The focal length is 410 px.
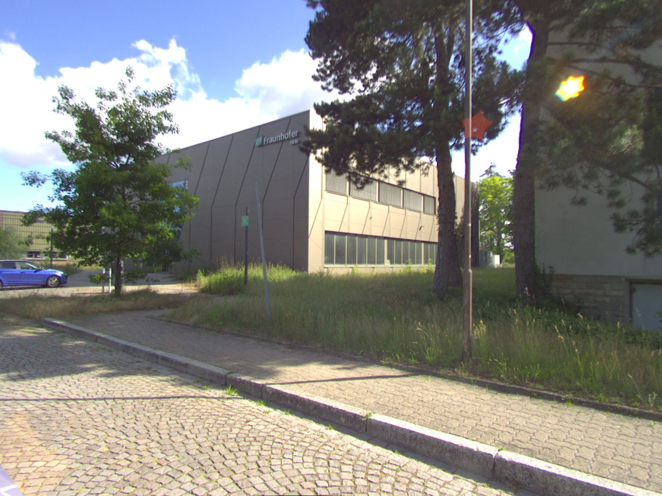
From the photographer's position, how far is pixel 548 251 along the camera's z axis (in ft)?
54.6

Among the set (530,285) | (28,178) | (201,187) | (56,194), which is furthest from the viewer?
(201,187)

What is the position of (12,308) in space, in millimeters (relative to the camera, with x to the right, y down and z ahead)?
(-9315, 1714, 11449)

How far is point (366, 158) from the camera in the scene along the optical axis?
10.8 m

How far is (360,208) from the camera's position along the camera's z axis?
94.9ft

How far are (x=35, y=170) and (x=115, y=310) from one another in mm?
4657

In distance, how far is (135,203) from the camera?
13149mm

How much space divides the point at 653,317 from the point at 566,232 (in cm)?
382

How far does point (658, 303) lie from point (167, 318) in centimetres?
1599

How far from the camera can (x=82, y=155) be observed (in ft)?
36.1

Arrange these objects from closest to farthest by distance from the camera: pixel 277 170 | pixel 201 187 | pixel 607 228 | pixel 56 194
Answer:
pixel 56 194
pixel 607 228
pixel 277 170
pixel 201 187

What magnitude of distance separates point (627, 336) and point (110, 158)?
12865 millimetres

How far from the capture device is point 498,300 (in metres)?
12.4

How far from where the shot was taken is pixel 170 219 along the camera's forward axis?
1325 cm

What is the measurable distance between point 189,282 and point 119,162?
1124 cm

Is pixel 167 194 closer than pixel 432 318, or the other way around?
pixel 432 318

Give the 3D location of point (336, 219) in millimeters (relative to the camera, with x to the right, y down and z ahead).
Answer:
(355, -1745, 26211)

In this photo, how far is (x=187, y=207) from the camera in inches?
553

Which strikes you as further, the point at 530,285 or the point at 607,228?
the point at 607,228

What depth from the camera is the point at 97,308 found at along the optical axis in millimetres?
10432

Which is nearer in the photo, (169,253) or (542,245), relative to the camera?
(169,253)

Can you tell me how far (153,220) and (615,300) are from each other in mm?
15990

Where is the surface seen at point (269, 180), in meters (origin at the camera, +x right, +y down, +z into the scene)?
(-3.95, -4.19, 26.10)
